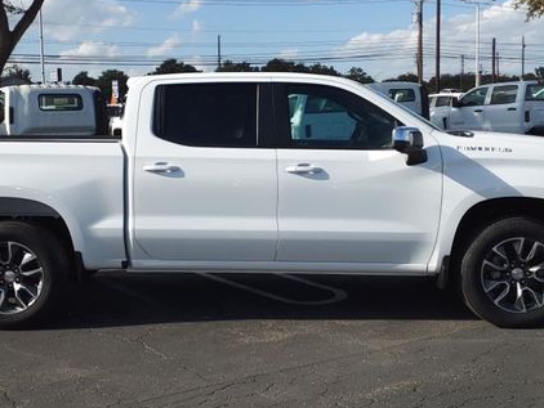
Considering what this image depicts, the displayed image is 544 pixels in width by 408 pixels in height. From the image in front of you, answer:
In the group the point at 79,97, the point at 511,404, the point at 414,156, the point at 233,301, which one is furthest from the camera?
the point at 79,97

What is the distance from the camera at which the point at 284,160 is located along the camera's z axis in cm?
561

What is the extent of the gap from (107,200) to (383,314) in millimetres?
2359

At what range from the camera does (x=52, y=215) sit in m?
5.74

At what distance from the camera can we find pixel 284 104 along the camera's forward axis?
226 inches

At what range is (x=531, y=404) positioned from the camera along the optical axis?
14.4 feet

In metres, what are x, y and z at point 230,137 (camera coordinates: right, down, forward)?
(-0.31, -0.50, 5.73)

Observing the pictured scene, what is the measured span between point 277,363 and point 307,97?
6.57 ft

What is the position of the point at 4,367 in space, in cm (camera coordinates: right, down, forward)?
(-176, 107, 504)

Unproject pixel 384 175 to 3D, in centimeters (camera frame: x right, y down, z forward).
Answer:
(81, -21, 562)

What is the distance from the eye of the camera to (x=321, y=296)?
22.2ft

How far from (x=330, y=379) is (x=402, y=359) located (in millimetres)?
620

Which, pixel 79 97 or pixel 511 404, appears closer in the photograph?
pixel 511 404

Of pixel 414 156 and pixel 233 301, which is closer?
pixel 414 156

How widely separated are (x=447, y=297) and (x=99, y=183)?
316 centimetres

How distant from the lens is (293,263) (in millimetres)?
5753

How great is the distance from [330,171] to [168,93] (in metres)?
1.37

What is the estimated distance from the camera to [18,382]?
15.6ft

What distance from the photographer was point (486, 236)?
567cm

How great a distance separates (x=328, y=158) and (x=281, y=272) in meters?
0.93

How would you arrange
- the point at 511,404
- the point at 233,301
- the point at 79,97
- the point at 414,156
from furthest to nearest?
the point at 79,97
the point at 233,301
the point at 414,156
the point at 511,404

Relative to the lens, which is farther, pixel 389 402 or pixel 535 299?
pixel 535 299

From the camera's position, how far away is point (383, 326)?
233 inches
